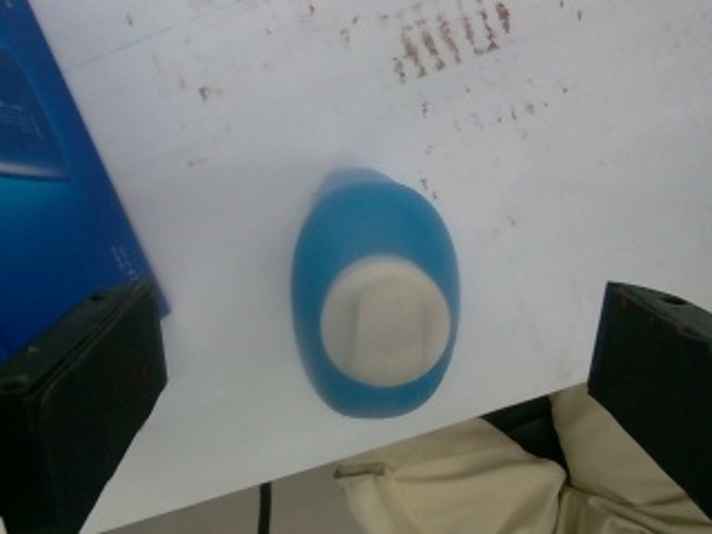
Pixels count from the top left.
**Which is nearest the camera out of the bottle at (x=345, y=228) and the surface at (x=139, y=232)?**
The bottle at (x=345, y=228)

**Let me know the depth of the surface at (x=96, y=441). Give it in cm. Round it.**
7 cm

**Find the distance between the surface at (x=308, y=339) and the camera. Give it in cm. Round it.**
15 cm

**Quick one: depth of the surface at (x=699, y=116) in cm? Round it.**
30 cm

